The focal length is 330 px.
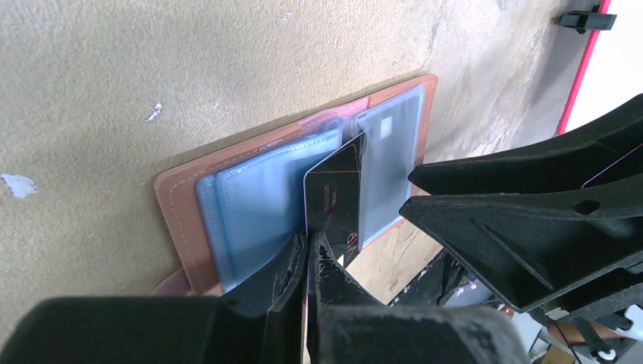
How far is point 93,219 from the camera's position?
9.5 centimetres

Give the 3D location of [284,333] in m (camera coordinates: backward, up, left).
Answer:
(-0.060, -0.027, 0.008)

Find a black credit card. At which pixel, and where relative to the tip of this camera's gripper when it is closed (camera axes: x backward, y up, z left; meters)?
[334,193], offset (-0.008, 0.021, -0.011)

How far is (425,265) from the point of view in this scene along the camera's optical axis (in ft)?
1.110

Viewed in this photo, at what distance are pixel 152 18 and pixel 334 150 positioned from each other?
0.286 feet

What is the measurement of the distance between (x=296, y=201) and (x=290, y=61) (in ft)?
0.196

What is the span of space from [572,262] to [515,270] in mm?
26

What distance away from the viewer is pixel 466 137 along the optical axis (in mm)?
274

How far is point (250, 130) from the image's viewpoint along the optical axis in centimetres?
12.1

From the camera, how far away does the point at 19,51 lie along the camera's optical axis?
7.1cm

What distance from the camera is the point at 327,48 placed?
131 millimetres

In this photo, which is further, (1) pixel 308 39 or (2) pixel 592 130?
(2) pixel 592 130

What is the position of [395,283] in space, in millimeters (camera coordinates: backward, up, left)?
(-297, -90, -63)

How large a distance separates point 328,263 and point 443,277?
0.324 metres

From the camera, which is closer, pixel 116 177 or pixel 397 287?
pixel 116 177

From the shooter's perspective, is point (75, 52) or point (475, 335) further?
point (75, 52)

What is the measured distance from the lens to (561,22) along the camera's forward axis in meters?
0.311

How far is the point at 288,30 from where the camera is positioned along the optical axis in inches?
4.54
